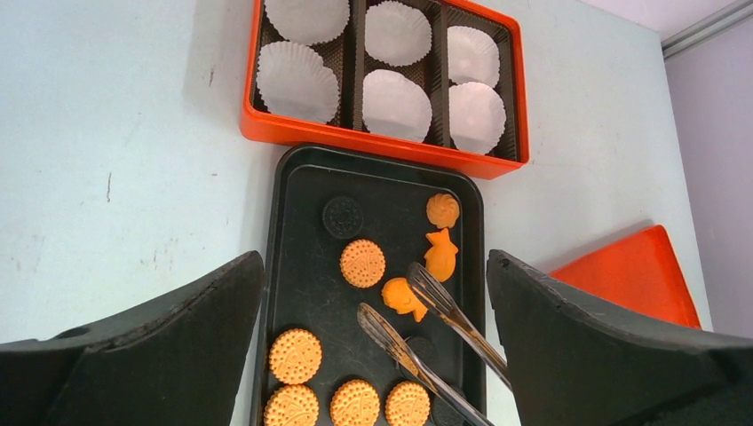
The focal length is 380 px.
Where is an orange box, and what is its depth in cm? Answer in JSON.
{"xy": [267, 128], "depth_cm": 34.8}
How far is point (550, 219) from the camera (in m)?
0.521
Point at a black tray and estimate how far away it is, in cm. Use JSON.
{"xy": [309, 301], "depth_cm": 37.0}
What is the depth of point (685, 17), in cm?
69.5
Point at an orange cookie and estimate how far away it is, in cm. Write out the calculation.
Pixel: (297, 346)
Opposite edges: (277, 338), (313, 375)
Apparent size = √((313 − 277)² + (375 − 338)²) = 52 px
Real size ≈ 4.8 cm
Distance from the camera = focal length × real size / apparent size = 380 × 4.8 / 52 = 35.1 cm
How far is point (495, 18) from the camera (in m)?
0.480
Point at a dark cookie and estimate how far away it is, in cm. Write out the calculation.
Pixel: (341, 215)
Opposite edges: (342, 196), (342, 239)
Apparent size = 239 − 196 = 43 px
Real size ≈ 4.4 cm
Distance from the camera = focal length × real size / apparent size = 380 × 4.4 / 43 = 38.9 cm
